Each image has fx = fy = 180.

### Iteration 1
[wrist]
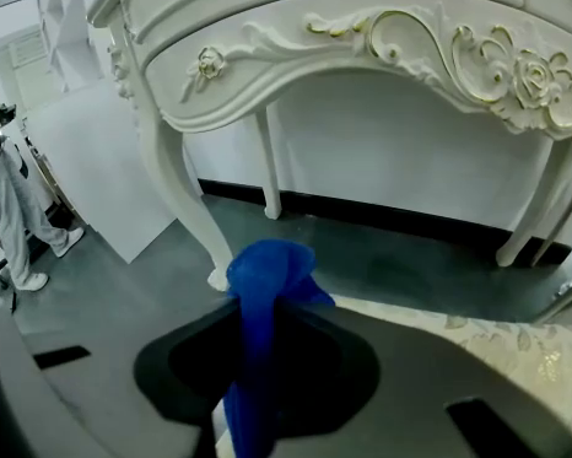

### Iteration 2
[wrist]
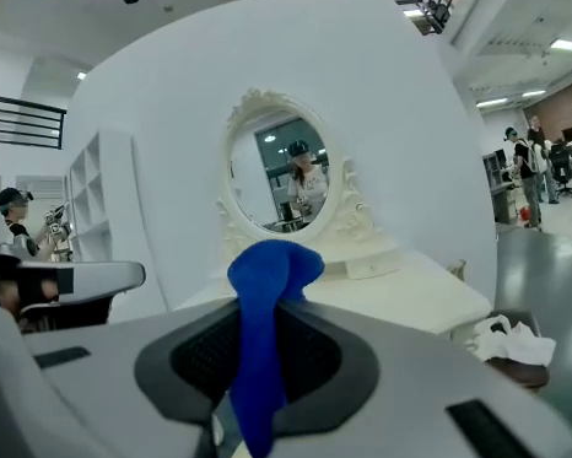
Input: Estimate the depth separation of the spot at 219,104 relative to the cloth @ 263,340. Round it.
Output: 0.66 meters.
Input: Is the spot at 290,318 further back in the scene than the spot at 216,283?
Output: No.
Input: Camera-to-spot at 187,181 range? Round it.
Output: 0.88 meters.
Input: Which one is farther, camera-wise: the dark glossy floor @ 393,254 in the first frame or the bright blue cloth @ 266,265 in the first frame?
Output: The dark glossy floor.
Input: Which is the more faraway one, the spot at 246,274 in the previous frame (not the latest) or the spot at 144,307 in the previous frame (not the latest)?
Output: The spot at 144,307 in the previous frame (not the latest).
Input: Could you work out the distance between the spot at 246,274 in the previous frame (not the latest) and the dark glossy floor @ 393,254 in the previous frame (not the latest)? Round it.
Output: 0.67 meters.
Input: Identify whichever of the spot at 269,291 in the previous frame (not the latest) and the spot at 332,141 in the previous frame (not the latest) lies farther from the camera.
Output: The spot at 332,141 in the previous frame (not the latest).
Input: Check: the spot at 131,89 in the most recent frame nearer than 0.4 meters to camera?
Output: No.
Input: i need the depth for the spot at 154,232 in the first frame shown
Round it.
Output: 0.79 meters.
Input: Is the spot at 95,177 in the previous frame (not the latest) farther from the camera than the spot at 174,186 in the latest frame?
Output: No.
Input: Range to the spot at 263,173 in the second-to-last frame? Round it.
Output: 0.62 meters.
